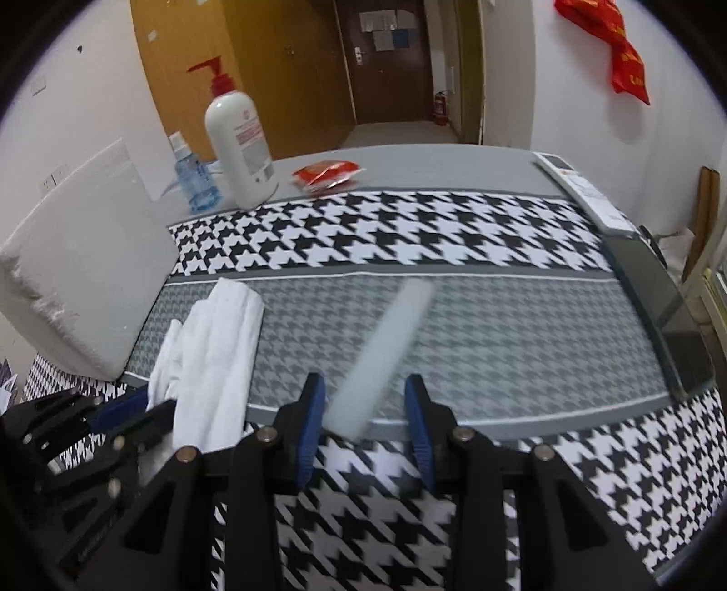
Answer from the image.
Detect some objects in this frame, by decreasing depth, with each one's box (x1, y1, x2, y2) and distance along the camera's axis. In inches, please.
1. red fire extinguisher: [434, 91, 448, 125], 104.7 in
2. blue spray bottle: [169, 131, 222, 213], 12.1 in
3. red snack packet: [293, 160, 365, 194], 11.0 in
4. white pump bottle: [188, 56, 278, 210], 8.9 in
5. white foam block: [323, 279, 434, 441], 5.3 in

